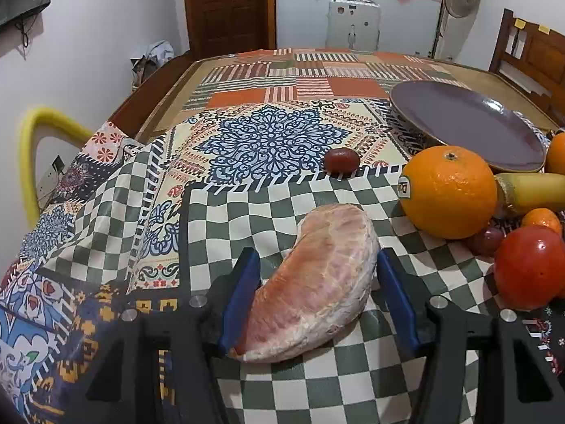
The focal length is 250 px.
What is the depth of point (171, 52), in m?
1.36
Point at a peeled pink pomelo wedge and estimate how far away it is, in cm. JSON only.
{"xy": [319, 285], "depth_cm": 9.8}
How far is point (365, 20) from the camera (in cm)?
139.3
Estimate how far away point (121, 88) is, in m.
1.13
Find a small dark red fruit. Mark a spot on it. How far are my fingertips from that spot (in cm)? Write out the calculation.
Where the fingertips would meet: pixel (319, 255), depth ≈ 13.1 cm
Small dark red fruit: pixel (341, 160), depth ≈ 18.1 cm
Forward = object depth − fingertip depth = 18.1 − 13.1 = 5.0 cm
Right of the fingertips ≈ 1.6 cm
Down from the fingertips ≈ -5.6 cm
Total distance = √(forward² + right² + down²) = √(5.0² + 1.6² + (-5.6)²) = 7.7 cm
